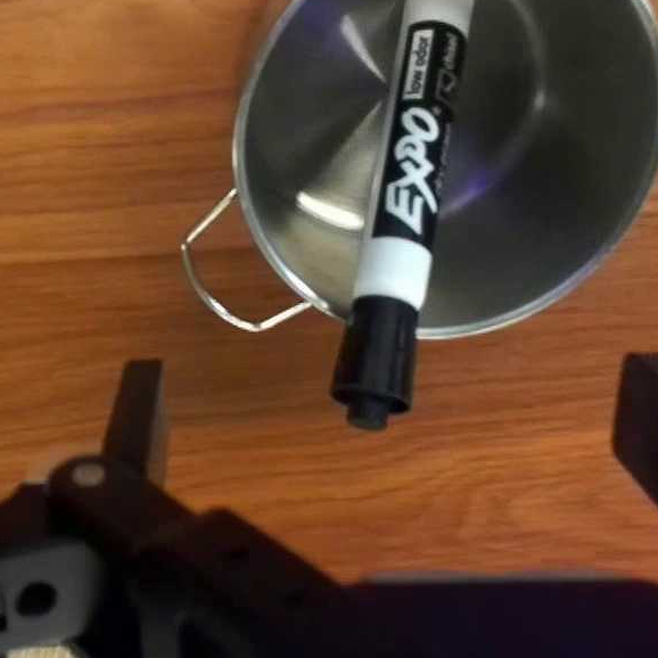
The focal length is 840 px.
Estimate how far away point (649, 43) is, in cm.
17.6
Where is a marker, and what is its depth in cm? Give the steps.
Position in the image: (414, 157)
Opposite edges: (374, 198), (438, 208)
Apparent size = √((438 - 374)² + (208 - 198)²) = 65 px
Actual size ≈ 1.6 cm
Distance = focal length × actual size / apparent size = 840 × 1.6 / 65 = 20.7 cm
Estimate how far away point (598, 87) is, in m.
0.20
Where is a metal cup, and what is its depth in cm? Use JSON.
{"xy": [544, 184], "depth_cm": 22.8}
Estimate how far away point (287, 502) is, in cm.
31.9
